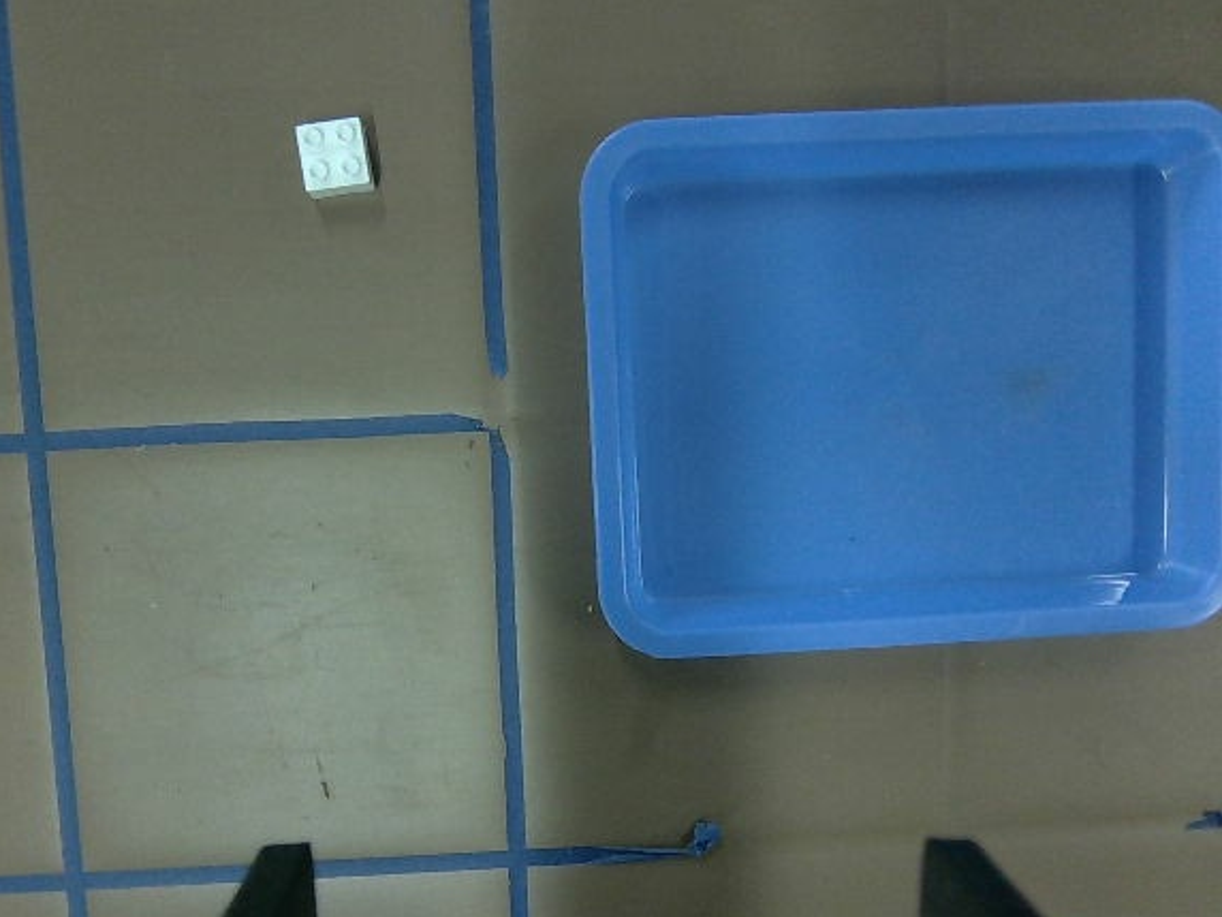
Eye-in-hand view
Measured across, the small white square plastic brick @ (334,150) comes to three centimetres.
